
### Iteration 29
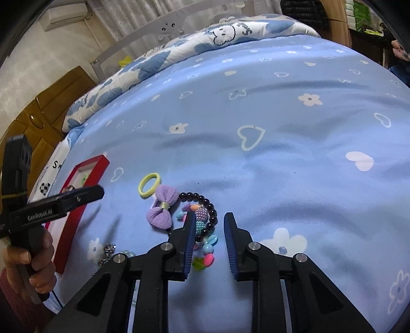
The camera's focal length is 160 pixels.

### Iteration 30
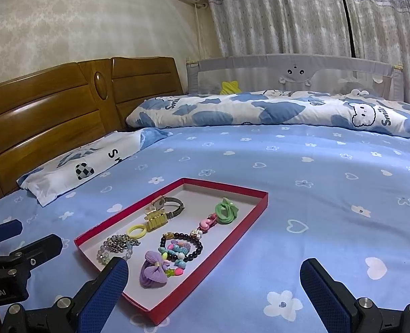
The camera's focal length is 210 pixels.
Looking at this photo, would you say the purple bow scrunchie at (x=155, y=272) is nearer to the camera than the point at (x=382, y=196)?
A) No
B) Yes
B) Yes
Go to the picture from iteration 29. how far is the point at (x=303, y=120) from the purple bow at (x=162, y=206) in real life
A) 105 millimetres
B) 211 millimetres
B) 211 millimetres
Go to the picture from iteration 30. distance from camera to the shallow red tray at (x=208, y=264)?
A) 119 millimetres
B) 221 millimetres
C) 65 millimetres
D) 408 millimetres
B) 221 millimetres
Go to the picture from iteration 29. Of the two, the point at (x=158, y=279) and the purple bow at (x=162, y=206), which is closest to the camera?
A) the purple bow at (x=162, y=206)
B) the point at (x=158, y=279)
B) the point at (x=158, y=279)
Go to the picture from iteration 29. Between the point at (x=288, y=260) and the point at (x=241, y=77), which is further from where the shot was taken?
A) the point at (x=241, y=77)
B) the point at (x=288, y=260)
A) the point at (x=241, y=77)
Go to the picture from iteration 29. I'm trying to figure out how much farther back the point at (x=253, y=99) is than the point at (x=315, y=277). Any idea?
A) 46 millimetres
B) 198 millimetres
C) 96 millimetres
B) 198 millimetres
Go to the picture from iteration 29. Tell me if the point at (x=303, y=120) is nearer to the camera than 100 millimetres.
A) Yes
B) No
B) No
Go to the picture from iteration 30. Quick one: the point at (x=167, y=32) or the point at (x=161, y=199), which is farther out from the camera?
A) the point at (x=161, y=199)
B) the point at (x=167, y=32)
B) the point at (x=167, y=32)
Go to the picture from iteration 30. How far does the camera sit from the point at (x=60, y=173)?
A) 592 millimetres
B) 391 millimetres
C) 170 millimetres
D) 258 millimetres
A) 592 millimetres
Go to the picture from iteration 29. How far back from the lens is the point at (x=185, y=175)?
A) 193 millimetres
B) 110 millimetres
A) 193 millimetres
